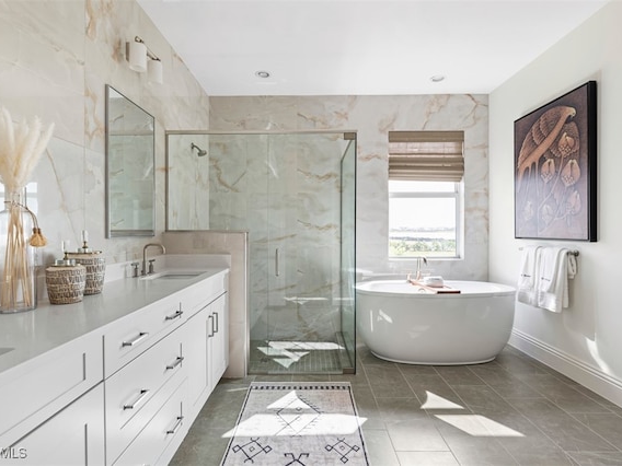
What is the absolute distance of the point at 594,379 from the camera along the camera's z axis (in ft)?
9.41

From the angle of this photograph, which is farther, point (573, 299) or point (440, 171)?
point (440, 171)

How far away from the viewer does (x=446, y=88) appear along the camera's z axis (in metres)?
4.30

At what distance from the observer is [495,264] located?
4389mm

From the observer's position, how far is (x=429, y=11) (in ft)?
9.17

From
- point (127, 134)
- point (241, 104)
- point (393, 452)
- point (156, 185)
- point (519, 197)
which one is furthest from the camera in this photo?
point (241, 104)

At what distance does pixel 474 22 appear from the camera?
2.96 m

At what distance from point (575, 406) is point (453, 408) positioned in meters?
0.78

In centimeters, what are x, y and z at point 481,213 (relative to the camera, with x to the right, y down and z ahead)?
(187, -21, 454)

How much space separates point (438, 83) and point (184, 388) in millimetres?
3682

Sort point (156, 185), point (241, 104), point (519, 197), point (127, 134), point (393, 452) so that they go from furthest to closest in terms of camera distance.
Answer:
point (241, 104)
point (519, 197)
point (156, 185)
point (127, 134)
point (393, 452)

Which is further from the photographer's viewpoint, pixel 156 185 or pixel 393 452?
pixel 156 185

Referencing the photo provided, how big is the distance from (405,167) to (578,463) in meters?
3.14

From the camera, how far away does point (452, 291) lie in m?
3.50

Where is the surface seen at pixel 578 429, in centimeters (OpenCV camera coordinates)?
(150, 111, 234)

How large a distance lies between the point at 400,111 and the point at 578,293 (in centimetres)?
250

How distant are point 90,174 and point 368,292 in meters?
2.31

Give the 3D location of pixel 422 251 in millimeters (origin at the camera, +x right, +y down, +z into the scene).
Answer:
(1245, 203, 4622)

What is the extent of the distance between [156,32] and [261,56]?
0.88 m

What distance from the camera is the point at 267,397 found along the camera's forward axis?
2.73 metres

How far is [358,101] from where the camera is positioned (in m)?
4.49

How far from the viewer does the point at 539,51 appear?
11.4ft
